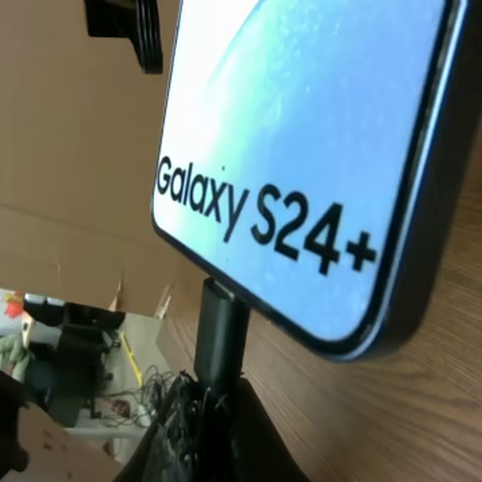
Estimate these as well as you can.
Whats the length of the charger at pixel <221, 330>
Give it in centimeters.
Answer: Roughly 2.0 centimetres at its longest.
So how far away from us is the charger at pixel <221, 330> in this picture? Give it in centimeters.
Answer: It's about 8.2 centimetres away.
